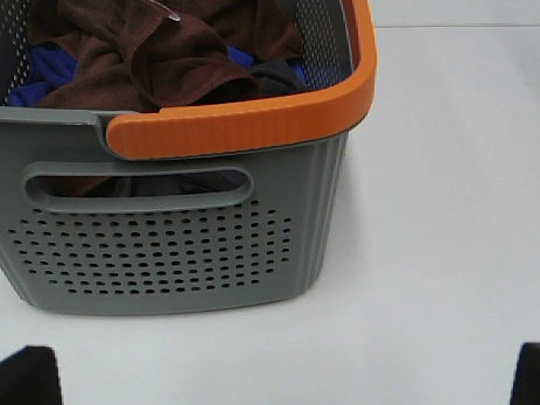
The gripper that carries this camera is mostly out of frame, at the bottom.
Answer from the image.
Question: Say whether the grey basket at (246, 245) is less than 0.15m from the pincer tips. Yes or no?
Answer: no

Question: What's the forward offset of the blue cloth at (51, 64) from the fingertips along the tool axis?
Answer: 381mm

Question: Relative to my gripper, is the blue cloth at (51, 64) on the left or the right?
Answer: left

